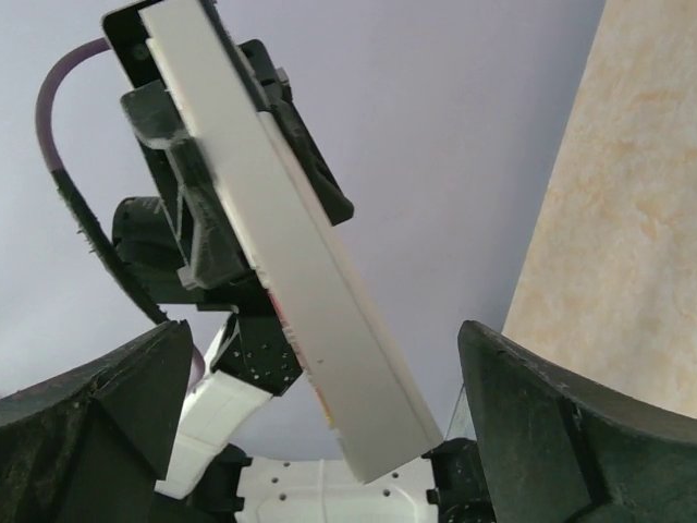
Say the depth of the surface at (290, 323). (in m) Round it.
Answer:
0.12
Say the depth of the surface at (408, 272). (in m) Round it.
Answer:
0.73
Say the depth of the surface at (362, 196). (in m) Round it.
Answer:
0.70
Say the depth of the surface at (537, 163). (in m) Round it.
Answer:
0.70
